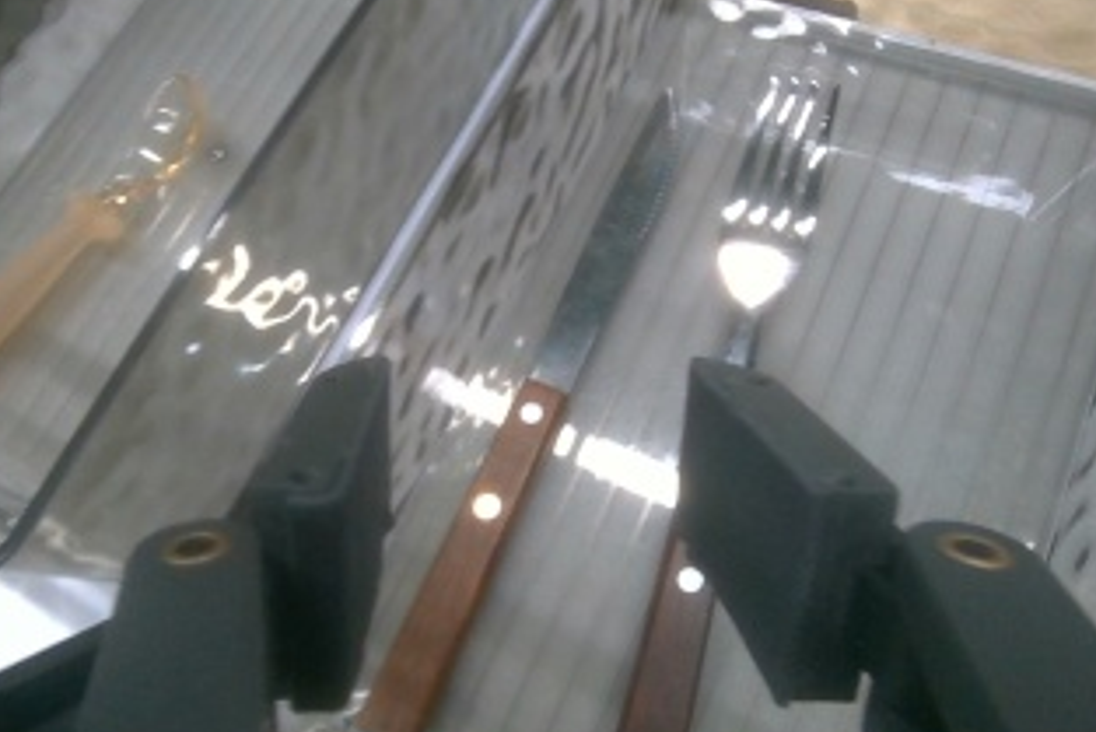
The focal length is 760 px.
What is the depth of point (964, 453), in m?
0.20
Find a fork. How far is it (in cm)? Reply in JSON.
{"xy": [772, 215], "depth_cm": 22.6}
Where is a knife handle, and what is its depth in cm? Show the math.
Position in the image: (411, 688)
Edge pixels: (440, 553), (490, 577)
Size in the image = sqrt((490 - 440)^2 + (577 - 553)^2) = 55 px
Real size: about 1.5 cm
Distance from the camera = focal length * real size / size in the image = 760 * 1.5 / 55 = 20.7 cm
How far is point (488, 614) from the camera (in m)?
0.20
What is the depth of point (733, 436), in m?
0.09
